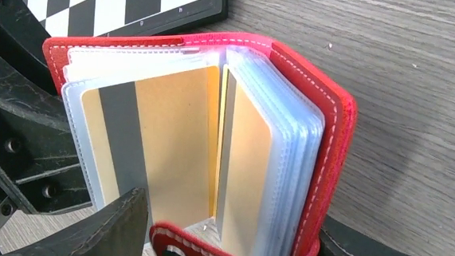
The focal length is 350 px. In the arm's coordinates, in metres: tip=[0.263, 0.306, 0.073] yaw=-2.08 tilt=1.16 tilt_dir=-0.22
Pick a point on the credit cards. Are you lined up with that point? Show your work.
Credit cards: at (176, 139)
Spot straight below the gripper: (215, 198)
Offset right in the image ≈ -0.002 m
Offset up in the image ≈ 0.022 m
Image right, in the arm's axes = (cos(yaw), sin(yaw)) = (cos(-2.08), sin(-2.08)) = (-0.487, -0.873)
Image up, in the arm's axes = (-sin(yaw), cos(yaw)) = (0.873, -0.487)
Move = offset right · image right + offset up · image up = -0.002 · (-0.487, -0.873) + 0.022 · (0.873, -0.487) = (0.020, -0.009) m
Target = tip + move = (0.263, 0.306) + (0.020, -0.009) = (0.283, 0.297) m
Distance to move = √(0.020² + (-0.009)²) = 0.022 m
Lined up (within 0.02 m)? 0.022 ≥ 0.02, so no
